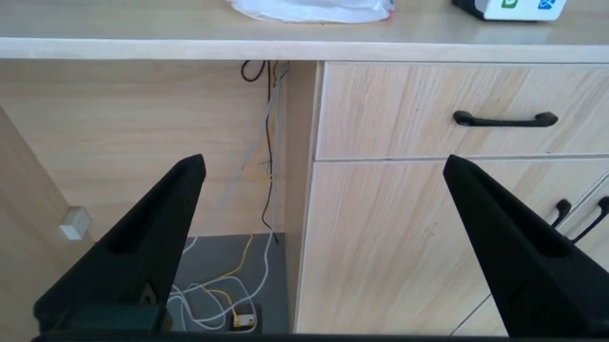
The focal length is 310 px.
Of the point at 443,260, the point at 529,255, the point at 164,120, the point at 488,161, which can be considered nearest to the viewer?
the point at 529,255

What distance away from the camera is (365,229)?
1.652 ft

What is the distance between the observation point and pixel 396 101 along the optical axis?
34.7cm

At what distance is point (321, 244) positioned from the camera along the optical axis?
522 mm

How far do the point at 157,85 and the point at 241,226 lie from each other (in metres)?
0.594

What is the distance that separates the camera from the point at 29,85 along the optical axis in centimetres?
77.4

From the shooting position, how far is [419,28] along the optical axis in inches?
13.26

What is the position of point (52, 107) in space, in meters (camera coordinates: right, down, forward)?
(-0.656, -0.180, 0.817)

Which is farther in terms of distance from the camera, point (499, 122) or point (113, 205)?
point (113, 205)

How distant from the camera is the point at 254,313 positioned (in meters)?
1.030

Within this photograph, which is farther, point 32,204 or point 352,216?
point 32,204

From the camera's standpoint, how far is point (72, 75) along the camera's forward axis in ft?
2.517

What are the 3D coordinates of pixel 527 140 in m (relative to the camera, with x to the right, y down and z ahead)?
(0.290, -0.048, 0.408)

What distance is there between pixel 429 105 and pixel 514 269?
0.984ft

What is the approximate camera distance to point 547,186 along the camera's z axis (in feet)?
1.558

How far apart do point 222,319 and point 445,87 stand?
97.2 centimetres

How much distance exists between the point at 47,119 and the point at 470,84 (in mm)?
999

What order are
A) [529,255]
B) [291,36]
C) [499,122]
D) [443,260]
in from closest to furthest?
[529,255] → [291,36] → [499,122] → [443,260]

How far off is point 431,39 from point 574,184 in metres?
0.359

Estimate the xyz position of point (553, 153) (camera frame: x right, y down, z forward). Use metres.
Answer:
(0.340, -0.032, 0.429)

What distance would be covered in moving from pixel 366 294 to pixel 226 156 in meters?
0.572

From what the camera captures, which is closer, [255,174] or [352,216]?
[352,216]

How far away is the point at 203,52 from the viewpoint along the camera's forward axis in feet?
0.946
